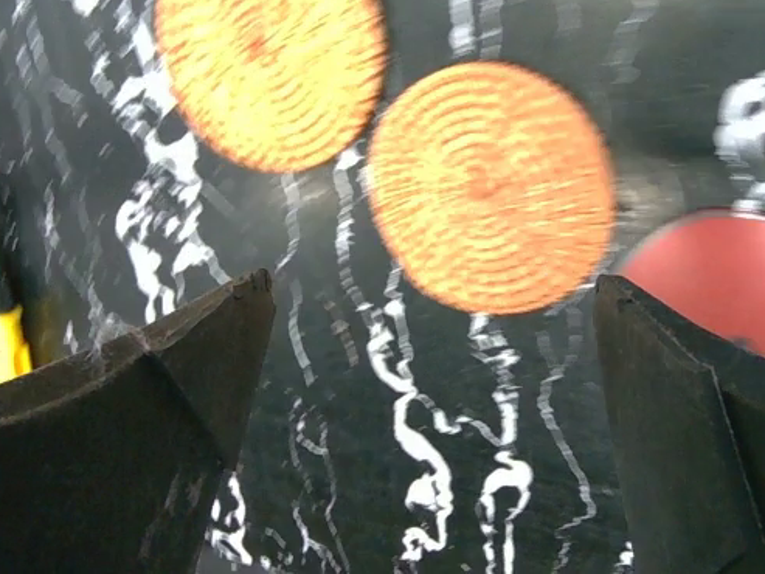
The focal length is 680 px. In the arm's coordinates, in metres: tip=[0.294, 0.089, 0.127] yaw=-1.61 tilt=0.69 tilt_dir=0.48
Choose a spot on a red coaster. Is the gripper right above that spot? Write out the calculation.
Red coaster: at (742, 272)
Going straight down, the gripper lands at: (549, 178)
Gap right in the picture ≈ 0.069 m
Gap up in the picture ≈ -0.029 m
Picture right, in the arm's axes = (cos(yaw), sin(yaw)) = (cos(-1.61), sin(-1.61)) = (-0.039, -0.999)
Picture up, in the arm's axes = (-sin(yaw), cos(yaw)) = (0.999, -0.039)
Move = gap right · picture right + gap up · picture up = 0.069 · (-0.039, -0.999) + (-0.029) · (0.999, -0.039) = (-0.032, -0.068) m
Goal = tip + move = (0.294, 0.089) + (-0.032, -0.068) = (0.262, 0.021) m
Distance to move = √((-0.032)² + (-0.068)²) = 0.075 m
Lined up (within 0.02 m)? 0.075 ≥ 0.02, so no
